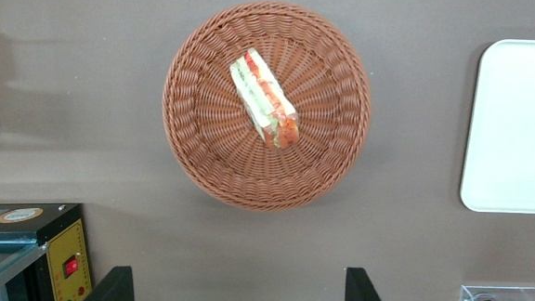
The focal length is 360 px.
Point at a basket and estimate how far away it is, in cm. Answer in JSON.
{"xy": [220, 150], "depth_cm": 56.6}
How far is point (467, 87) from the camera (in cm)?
54.5
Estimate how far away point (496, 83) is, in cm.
53.8
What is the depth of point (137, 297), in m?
0.64
